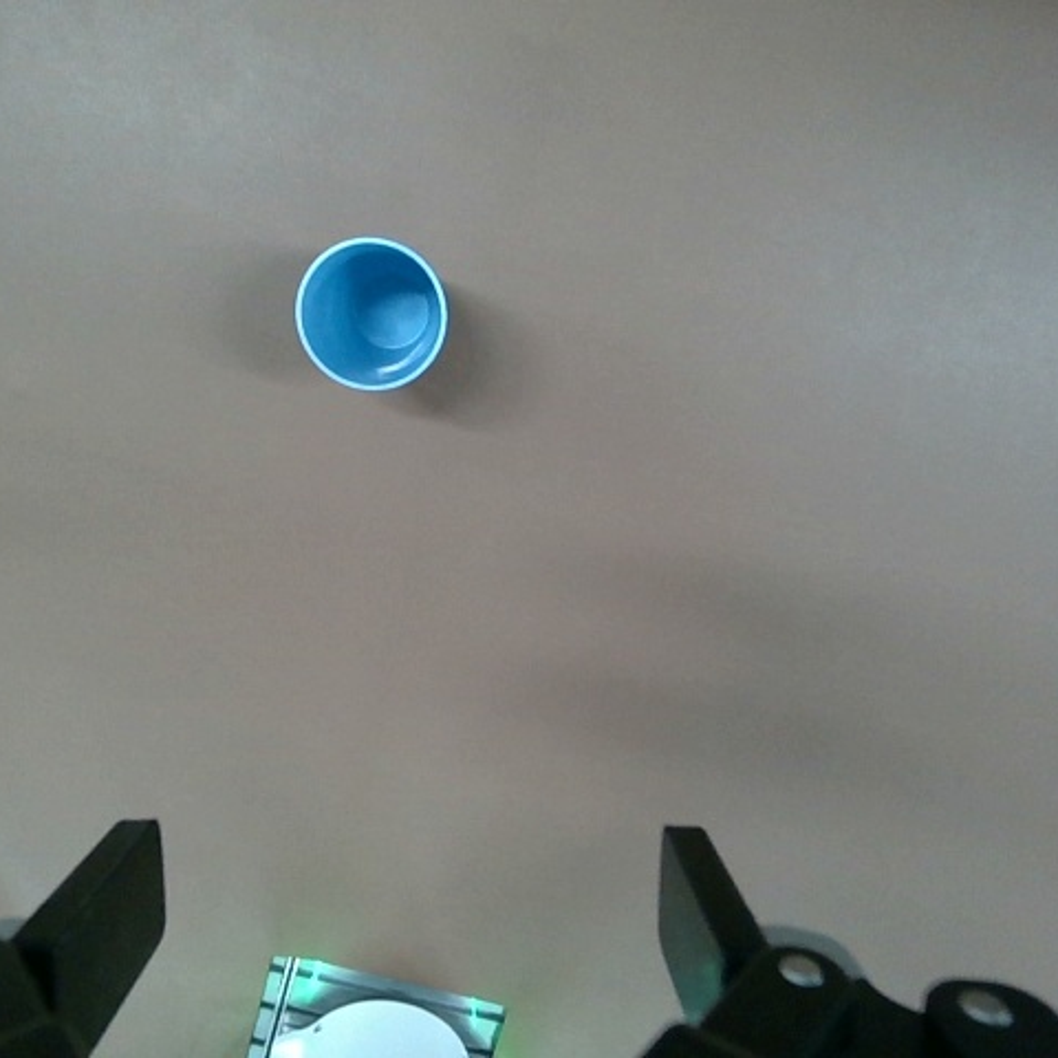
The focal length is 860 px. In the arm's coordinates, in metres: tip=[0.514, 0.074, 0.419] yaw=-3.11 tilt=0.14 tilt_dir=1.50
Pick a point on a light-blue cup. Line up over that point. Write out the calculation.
Light-blue cup: pixel (373, 309)
Spot straight below the gripper: (460, 465)
Gap right in the picture: about -0.054 m
Gap up in the picture: about 0.102 m
Picture right, in the arm's axes = (cos(yaw), sin(yaw)) = (cos(-3.11), sin(-3.11)) = (-1.000, -0.032)
Picture up, in the arm's axes = (-sin(yaw), cos(yaw)) = (0.032, -1.000)
Move = gap right * picture right + gap up * picture up = -0.054 * (-1.000, -0.032) + 0.102 * (0.032, -1.000) = (0.057, -0.100) m
New position = tip + move = (0.514, 0.074) + (0.057, -0.100) = (0.571, -0.026) m
Distance to move = sqrt(0.057^2 + (-0.100)^2) = 0.115 m
Already lined up (within 0.02 m)? 0.115 >= 0.02, so no
